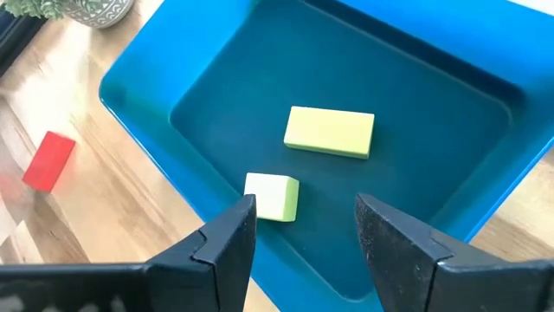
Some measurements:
At what distance from the camera does pixel x=263, y=100 appear? Use inches. Use a full sentence. Answer: From the lens, pixel x=263, y=100 is about 9.5 in away.
Along the viewing direction, how far away is the cube @ x=273, y=197? Use inches. Use a full sentence. Answer: The image puts the cube @ x=273, y=197 at a depth of 7.5 in.
From this vantage point, how far off is the bar @ x=329, y=133? Use inches. Use a full sentence. Answer: Seen from the camera, the bar @ x=329, y=133 lies at a depth of 7.8 in.
How far off is the bar @ x=329, y=133 from the cube @ x=273, y=197? Use inches. Use a full sentence. Answer: The cube @ x=273, y=197 and the bar @ x=329, y=133 are 2.3 in apart.
